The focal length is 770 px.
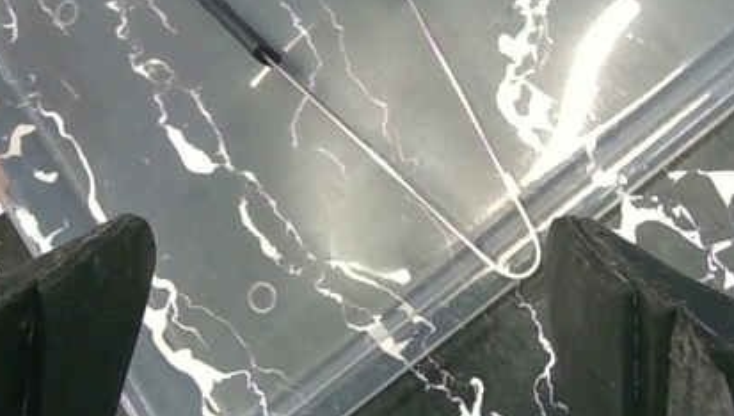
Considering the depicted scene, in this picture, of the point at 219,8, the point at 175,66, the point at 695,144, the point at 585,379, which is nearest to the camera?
the point at 585,379

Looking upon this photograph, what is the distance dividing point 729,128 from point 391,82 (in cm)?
11.3

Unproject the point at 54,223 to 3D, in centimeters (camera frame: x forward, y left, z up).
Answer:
(30.6, 12.3, -0.5)

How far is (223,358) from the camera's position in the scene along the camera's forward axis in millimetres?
284

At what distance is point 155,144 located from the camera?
0.297 meters

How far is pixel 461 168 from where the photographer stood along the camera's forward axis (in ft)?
0.868

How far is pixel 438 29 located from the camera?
0.269 meters

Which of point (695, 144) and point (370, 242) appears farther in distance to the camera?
point (370, 242)

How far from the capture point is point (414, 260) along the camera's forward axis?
26.7cm

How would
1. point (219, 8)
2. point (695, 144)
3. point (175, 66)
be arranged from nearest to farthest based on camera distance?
1. point (695, 144)
2. point (219, 8)
3. point (175, 66)

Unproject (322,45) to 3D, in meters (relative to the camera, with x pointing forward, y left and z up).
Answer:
(0.281, 0.016, 0.060)

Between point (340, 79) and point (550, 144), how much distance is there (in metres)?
0.079

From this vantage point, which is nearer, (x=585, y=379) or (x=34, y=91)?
(x=585, y=379)

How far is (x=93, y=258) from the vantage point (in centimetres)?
12.2

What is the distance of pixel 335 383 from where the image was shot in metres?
0.272

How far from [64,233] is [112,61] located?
0.070 m

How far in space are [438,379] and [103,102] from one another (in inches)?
6.55

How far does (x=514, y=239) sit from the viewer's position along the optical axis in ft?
0.848

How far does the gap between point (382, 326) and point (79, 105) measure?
15.0 cm

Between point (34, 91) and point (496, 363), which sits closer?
point (496, 363)

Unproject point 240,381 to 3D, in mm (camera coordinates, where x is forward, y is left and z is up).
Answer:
(281, 45, -61)

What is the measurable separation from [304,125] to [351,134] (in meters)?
0.018

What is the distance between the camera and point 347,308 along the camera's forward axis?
0.273 m
